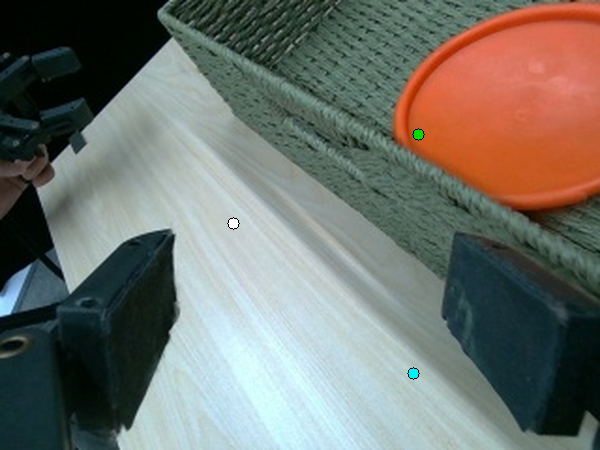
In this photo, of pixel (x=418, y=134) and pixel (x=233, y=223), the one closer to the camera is pixel (x=418, y=134).
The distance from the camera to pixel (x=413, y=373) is 9.1 inches.
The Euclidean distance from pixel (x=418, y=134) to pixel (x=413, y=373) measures 5.9 inches.
